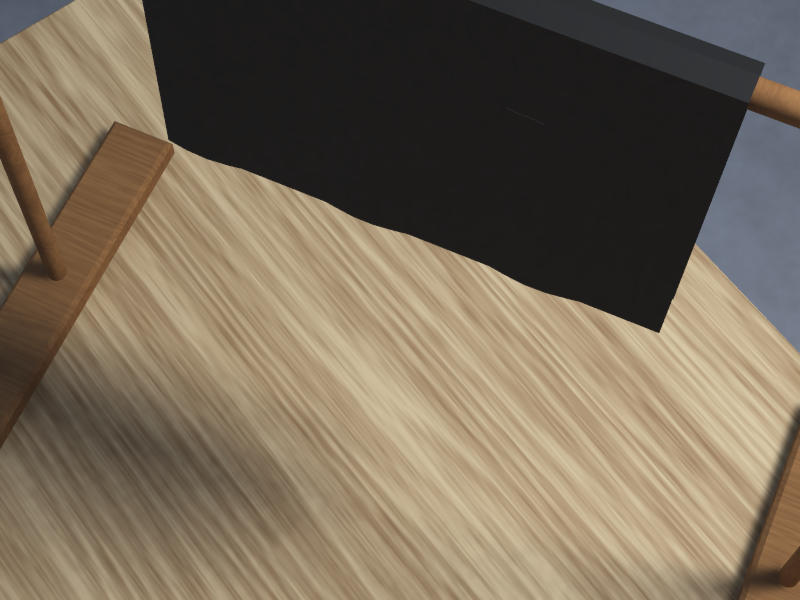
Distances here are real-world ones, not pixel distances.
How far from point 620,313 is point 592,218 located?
0.164ft

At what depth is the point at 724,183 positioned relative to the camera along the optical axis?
164.4 cm

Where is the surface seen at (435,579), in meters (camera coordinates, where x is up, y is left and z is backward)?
(-0.114, -0.015, -0.652)

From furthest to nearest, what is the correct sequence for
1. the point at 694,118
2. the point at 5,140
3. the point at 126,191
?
the point at 126,191 > the point at 5,140 > the point at 694,118

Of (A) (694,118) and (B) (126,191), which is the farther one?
(B) (126,191)

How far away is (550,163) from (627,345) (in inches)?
10.92

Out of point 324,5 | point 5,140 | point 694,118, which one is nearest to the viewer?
point 694,118

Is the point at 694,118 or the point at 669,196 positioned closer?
the point at 694,118

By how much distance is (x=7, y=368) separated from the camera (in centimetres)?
67.7

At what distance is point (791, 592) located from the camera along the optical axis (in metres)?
0.64

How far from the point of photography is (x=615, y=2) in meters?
1.74

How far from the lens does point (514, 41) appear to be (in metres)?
0.40

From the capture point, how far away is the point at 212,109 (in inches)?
19.18

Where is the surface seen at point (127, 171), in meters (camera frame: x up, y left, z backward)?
(0.058, 0.123, -0.720)

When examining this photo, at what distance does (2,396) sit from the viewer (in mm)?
672

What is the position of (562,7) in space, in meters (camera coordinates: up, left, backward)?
(0.071, -0.039, -0.386)

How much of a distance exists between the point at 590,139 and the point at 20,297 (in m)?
0.35

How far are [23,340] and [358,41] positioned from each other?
311mm

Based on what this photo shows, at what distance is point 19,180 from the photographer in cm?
61.7

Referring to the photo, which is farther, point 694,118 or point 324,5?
point 324,5

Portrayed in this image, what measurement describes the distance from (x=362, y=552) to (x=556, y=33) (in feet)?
1.06

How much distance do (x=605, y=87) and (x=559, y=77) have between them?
0.01 meters

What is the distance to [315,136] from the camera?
47.7 cm
